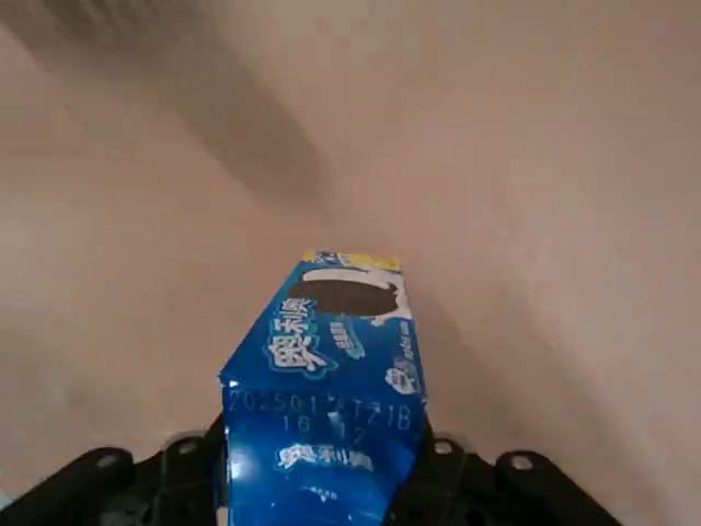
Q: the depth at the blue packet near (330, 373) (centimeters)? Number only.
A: 11
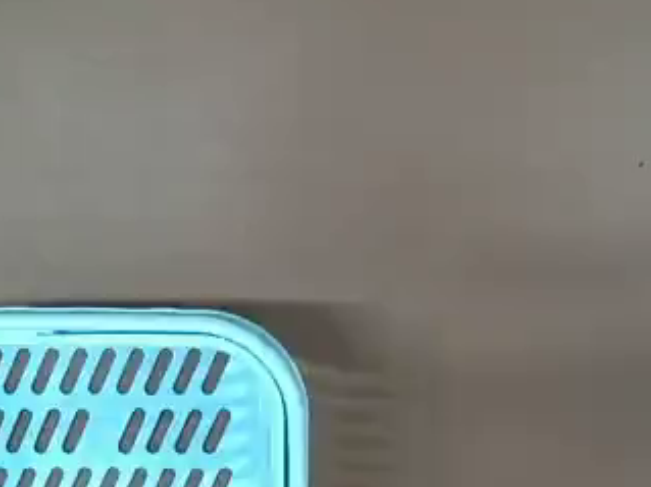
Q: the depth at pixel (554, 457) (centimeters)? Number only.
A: 61
